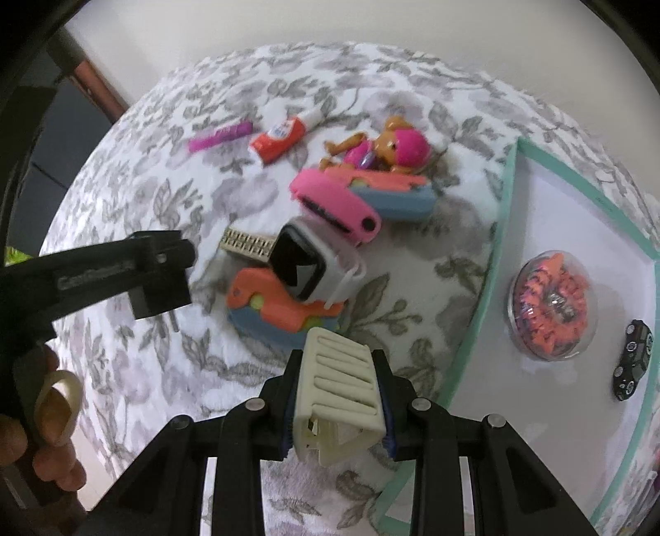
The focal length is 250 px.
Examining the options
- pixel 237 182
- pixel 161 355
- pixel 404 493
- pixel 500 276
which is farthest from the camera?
pixel 237 182

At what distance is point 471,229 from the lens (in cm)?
15.9

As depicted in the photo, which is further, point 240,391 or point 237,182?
point 237,182

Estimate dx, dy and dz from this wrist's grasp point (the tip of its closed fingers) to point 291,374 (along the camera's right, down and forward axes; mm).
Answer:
(-17, -5, -38)

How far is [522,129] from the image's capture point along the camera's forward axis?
0.176 meters

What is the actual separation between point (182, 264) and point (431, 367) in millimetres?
163

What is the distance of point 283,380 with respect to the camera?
0.089 m

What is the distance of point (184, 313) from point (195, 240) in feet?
0.209

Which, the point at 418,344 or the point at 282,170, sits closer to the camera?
the point at 418,344

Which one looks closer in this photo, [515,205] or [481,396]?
[481,396]

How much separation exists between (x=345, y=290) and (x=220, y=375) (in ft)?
0.357

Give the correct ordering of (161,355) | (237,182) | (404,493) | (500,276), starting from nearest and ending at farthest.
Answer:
(404,493) < (500,276) < (161,355) < (237,182)

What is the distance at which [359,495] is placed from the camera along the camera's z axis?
0.125 meters

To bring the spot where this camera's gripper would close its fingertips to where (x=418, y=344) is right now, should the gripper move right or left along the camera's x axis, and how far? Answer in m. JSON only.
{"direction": "right", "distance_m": 0.050}

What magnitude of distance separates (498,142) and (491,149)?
16 millimetres

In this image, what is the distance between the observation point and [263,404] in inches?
2.99

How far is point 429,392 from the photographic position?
0.138m

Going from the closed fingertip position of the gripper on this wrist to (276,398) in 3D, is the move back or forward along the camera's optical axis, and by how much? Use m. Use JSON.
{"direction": "back", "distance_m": 0.048}

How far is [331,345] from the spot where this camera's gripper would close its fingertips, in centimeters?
2.8

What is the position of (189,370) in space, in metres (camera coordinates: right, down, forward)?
(-0.110, 0.061, 0.163)

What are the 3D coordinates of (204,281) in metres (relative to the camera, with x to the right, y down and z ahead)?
(-0.101, -0.007, 0.180)

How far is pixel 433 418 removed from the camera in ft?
0.223

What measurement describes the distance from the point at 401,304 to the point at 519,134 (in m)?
0.231

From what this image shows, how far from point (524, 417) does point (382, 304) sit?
0.129 m

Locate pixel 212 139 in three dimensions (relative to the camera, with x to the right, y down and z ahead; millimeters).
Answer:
(-134, -166, 219)

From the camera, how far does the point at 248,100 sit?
244 mm

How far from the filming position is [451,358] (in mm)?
141
